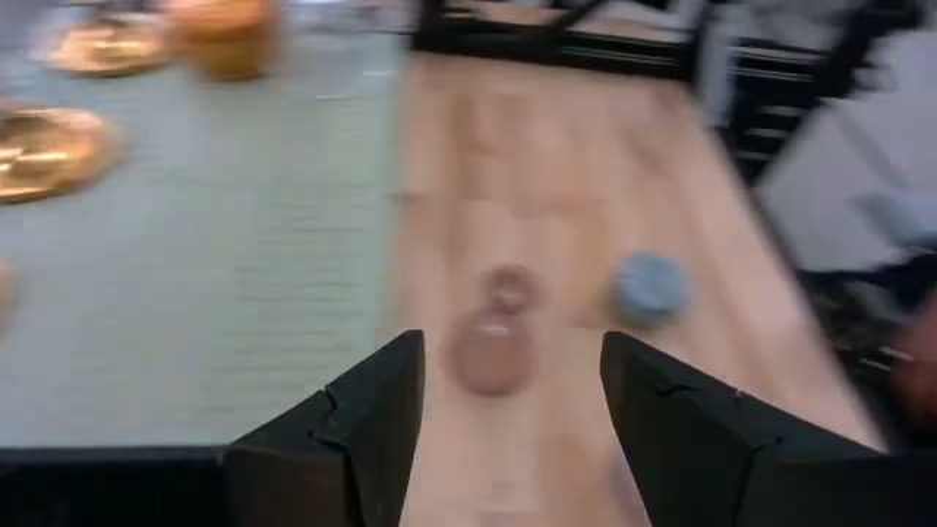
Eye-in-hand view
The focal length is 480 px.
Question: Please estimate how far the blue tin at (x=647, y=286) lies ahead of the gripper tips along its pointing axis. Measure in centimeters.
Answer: 25.5 centimeters

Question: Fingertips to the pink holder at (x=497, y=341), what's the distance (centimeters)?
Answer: 27.3 centimeters

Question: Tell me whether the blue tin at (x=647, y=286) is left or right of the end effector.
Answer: Right

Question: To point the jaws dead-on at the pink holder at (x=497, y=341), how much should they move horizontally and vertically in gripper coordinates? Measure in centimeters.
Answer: Right 0.9 centimeters / down 12.9 centimeters

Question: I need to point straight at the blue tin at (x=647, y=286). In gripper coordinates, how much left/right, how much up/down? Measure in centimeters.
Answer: Right 12.9 centimeters / down 8.7 centimeters

